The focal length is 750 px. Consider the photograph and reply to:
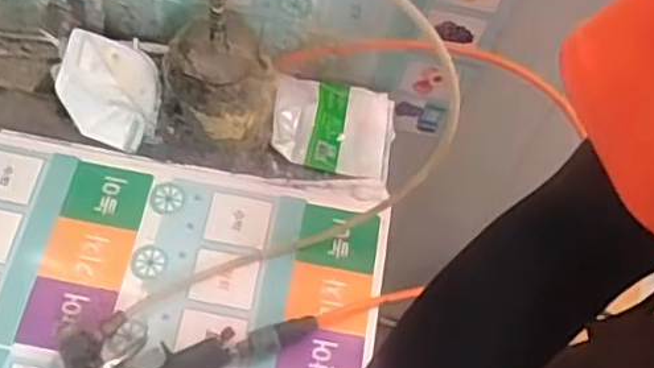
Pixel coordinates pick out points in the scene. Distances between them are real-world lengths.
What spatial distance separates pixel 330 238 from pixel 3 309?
1.143 ft

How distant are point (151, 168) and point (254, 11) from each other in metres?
0.216

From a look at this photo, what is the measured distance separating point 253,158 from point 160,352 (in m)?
0.256

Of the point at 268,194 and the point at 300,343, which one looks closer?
the point at 300,343

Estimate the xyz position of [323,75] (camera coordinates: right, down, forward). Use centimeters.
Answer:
(-0.5, -13.6, 96.0)

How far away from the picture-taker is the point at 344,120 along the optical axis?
94.3 cm

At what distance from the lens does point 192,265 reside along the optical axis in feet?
2.623

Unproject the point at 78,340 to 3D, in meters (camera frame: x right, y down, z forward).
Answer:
(-0.240, 0.152, 0.717)

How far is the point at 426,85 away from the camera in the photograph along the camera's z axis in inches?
37.92

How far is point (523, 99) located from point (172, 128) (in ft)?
1.439

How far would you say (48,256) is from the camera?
2.572 ft

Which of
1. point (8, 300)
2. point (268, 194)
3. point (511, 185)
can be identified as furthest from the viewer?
point (511, 185)

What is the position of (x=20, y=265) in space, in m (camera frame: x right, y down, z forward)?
(-0.318, 0.085, 0.773)

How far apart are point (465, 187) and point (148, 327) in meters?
0.545

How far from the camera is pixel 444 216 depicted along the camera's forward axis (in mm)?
1167

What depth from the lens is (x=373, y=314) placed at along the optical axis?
2.625ft

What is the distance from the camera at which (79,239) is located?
0.803 metres

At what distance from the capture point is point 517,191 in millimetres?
1120

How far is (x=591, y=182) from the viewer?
448mm

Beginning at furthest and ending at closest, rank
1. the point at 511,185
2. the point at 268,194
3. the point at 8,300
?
the point at 511,185 > the point at 268,194 > the point at 8,300

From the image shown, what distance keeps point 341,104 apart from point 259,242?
219 millimetres

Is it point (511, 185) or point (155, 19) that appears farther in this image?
point (511, 185)

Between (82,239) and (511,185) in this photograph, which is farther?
(511,185)
